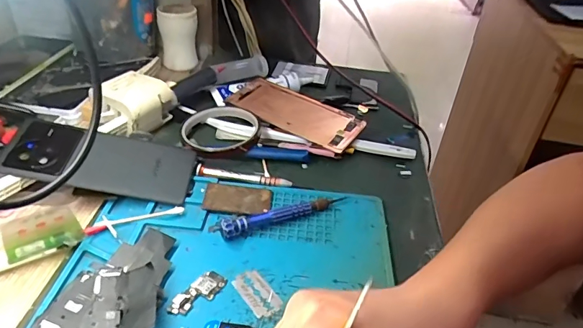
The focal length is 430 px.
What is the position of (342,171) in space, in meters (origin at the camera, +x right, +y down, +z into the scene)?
(0.053, 0.008, 0.453)

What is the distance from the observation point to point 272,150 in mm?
453

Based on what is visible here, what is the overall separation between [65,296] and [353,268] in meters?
0.21

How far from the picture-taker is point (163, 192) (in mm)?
391

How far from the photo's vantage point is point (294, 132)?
0.47 meters

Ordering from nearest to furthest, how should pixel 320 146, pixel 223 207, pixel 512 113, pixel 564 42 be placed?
pixel 223 207
pixel 320 146
pixel 564 42
pixel 512 113

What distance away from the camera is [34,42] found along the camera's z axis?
65.2 cm

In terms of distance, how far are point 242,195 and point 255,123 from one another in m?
0.11

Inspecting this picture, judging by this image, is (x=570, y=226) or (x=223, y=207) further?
(x=223, y=207)

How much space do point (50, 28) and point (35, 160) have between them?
362 millimetres

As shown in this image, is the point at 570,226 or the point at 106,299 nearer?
the point at 106,299

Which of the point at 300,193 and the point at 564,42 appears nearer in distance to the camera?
the point at 300,193

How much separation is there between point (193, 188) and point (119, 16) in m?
0.30

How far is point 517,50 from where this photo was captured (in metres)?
0.82

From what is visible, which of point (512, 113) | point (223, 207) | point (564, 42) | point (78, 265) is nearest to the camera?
point (78, 265)

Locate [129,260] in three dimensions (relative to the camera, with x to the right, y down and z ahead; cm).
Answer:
(-12.1, 7.2, 32.4)

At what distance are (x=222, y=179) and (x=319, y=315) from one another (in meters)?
0.23

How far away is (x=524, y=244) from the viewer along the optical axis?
11.90 inches

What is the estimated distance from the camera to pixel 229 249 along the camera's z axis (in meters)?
0.35

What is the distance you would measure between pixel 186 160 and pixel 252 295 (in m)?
0.17

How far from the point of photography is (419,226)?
15.22 inches

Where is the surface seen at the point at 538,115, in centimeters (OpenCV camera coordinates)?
(50.2, -9.9, 88.1)

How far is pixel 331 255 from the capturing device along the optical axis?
0.35 meters
